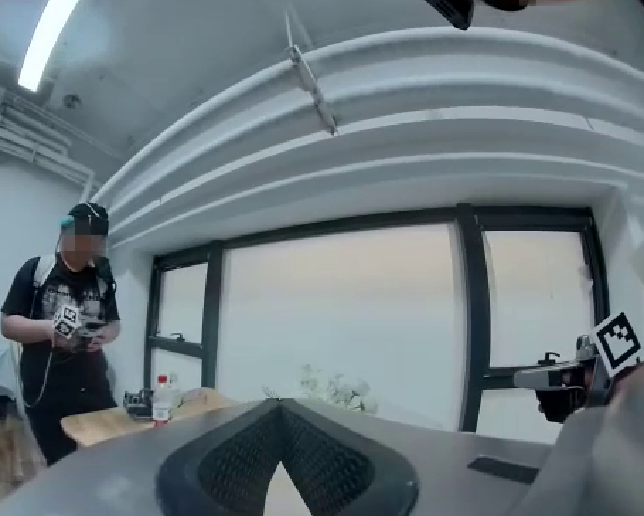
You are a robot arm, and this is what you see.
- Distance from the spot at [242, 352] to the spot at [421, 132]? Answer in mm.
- 1608 mm
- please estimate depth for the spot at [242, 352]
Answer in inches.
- 50.2 in
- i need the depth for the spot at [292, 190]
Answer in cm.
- 112.7 cm
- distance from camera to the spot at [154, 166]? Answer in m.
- 0.944 m
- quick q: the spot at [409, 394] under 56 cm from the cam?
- nope
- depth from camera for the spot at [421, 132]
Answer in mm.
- 950 mm
